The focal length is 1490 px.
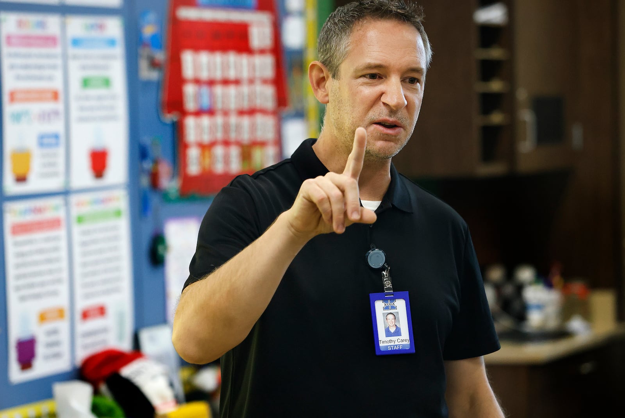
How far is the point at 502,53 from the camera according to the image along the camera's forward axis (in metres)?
6.60

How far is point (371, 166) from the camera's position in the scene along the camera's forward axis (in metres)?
2.78

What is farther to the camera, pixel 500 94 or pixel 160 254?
pixel 500 94

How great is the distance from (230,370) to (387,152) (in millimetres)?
470

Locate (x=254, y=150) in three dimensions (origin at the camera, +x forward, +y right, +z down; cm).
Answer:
(580, -23, -23)

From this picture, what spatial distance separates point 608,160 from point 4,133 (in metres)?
3.78

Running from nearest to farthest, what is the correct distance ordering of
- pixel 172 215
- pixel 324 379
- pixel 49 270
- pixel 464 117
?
pixel 324 379
pixel 49 270
pixel 172 215
pixel 464 117

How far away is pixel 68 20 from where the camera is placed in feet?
14.9

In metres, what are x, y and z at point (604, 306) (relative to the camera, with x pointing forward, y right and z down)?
(7.10, 1.39, 0.46)

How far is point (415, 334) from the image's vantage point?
8.69 feet

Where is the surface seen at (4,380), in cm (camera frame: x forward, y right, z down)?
(420, -86, 48)

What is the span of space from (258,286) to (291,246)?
0.08 metres

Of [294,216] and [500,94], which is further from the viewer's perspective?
[500,94]

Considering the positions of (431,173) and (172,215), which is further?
(431,173)

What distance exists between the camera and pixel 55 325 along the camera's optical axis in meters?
4.45

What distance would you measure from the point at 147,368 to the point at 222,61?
1.39 metres

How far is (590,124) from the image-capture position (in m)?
7.25

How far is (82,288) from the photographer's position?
4.63 m

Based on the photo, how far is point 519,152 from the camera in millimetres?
6609

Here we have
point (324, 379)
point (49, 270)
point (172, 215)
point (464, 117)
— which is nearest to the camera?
point (324, 379)

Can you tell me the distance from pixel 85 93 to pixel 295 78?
1.68m

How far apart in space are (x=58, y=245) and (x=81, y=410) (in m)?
0.56

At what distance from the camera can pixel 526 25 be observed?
6664mm
